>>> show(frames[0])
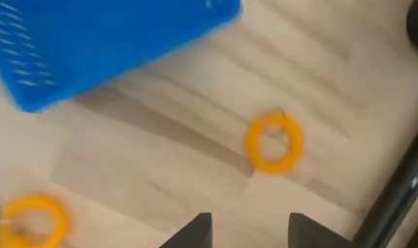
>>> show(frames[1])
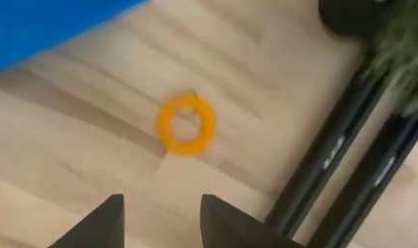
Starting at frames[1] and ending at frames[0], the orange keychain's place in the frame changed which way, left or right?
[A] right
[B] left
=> A
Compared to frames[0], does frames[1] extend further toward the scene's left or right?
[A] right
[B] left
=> A
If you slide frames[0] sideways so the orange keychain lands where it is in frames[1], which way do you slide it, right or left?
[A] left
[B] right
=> A
